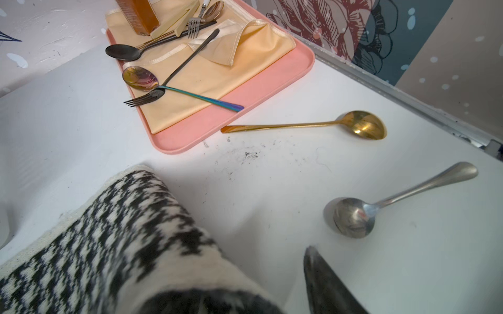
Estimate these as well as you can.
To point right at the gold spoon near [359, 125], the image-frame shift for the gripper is up.
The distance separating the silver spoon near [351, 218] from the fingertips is 0.119 m.
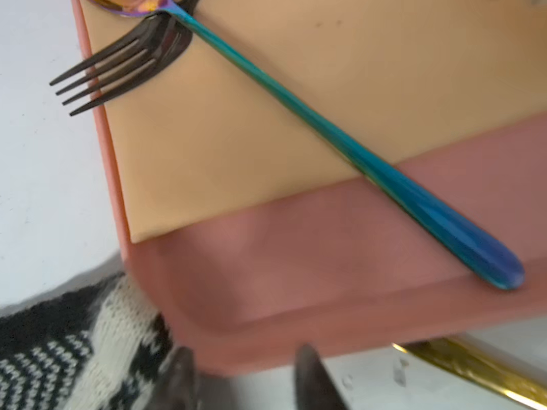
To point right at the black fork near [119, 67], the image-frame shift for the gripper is up.
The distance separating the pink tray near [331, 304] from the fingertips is 0.042 m.
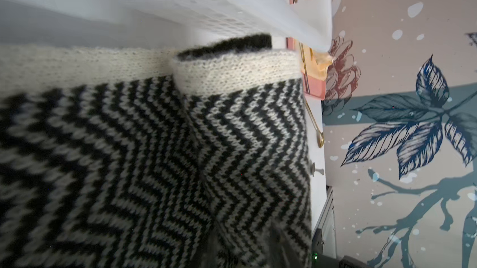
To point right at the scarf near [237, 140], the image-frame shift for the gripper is up.
